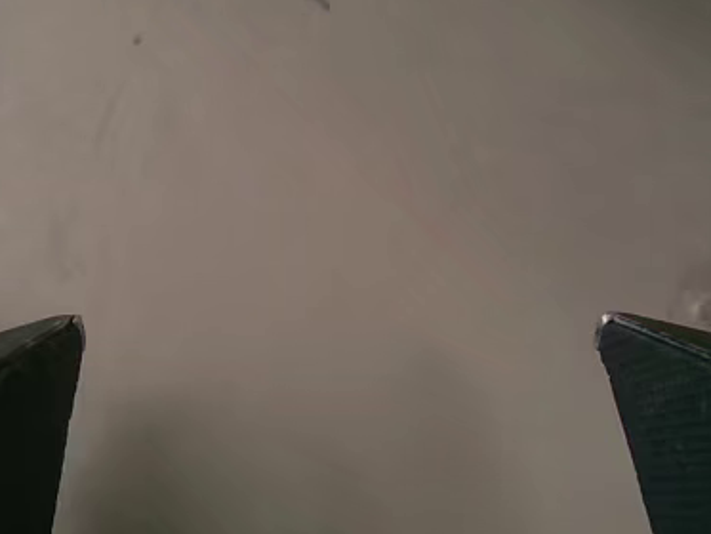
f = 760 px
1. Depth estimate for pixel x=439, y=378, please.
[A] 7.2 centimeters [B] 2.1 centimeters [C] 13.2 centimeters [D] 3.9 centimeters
C
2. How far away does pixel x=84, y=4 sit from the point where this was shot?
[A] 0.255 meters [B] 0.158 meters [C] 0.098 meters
B
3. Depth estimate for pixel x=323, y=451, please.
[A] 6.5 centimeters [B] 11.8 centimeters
B
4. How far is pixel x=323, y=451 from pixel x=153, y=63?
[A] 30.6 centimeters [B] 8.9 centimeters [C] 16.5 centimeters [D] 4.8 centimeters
B
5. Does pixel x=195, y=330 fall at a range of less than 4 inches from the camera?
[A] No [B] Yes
A
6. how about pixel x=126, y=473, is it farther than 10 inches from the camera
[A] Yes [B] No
B
